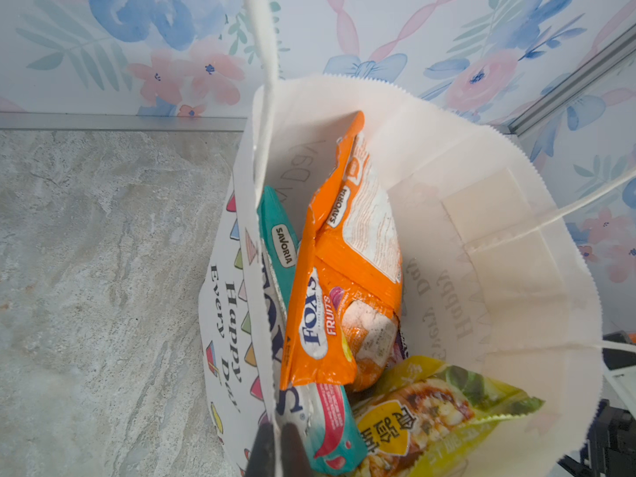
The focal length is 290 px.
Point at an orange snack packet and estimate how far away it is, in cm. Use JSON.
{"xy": [348, 274], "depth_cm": 16.5}
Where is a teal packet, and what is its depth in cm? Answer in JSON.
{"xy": [319, 412], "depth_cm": 13.5}
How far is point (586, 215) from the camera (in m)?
0.64
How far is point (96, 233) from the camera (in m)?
0.34
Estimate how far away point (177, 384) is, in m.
0.32
